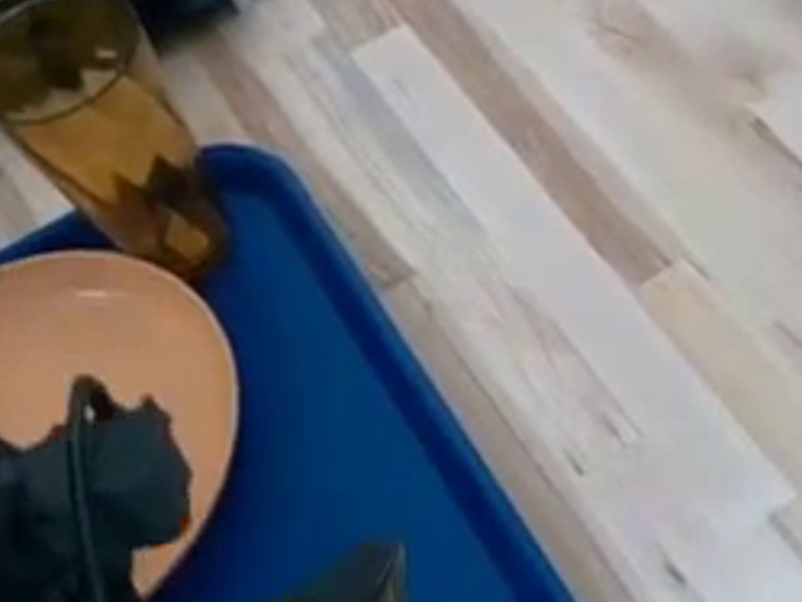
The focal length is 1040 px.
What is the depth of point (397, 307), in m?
0.609
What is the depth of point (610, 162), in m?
0.632
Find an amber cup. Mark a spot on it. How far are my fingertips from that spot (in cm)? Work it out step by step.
Where the fingertips would meet: at (625, 585), depth ≈ 10.9 cm
Amber cup: at (98, 120), depth ≈ 52.0 cm
Forward = object depth - fingertip depth = 52.0 - 10.9 = 41.1 cm
Right of the fingertips ≈ -22.6 cm
Down from the fingertips ≈ -16.4 cm
Total distance = √(forward² + right² + down²) = √(41.1² + (-22.6)² + (-16.4)²) = 49.7 cm
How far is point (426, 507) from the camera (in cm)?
54.5
